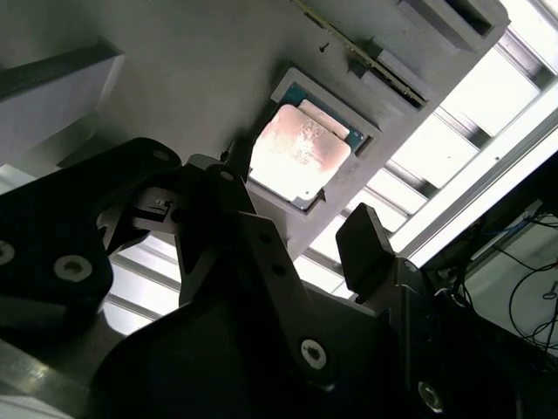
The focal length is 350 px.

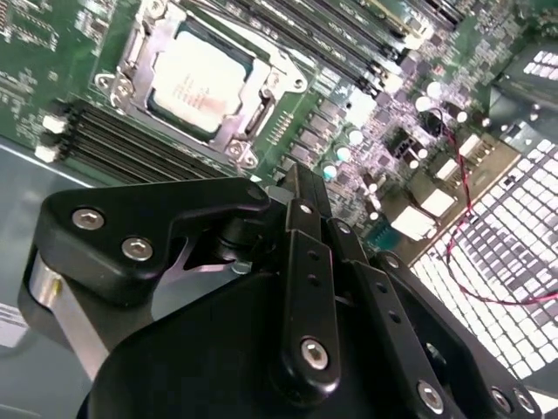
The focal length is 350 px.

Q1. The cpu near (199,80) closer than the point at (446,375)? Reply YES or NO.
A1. NO

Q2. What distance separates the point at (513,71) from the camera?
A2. 19.0 centimetres

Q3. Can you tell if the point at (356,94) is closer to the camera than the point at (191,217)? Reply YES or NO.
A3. NO

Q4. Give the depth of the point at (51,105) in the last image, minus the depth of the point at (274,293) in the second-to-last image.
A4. 11.1 centimetres

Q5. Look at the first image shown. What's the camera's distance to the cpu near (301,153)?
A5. 17.3 centimetres

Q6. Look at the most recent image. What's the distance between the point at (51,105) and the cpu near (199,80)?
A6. 8.1 centimetres

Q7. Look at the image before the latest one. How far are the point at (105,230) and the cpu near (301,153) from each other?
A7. 10.7 centimetres

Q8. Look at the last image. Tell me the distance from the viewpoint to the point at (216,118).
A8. 20.1 centimetres

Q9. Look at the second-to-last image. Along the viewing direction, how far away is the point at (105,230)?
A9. 8.8 centimetres

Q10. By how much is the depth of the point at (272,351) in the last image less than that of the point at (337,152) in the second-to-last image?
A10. 10.6 centimetres

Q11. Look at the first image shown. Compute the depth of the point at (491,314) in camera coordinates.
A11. 130.4 centimetres

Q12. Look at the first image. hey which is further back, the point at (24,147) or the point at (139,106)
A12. the point at (139,106)

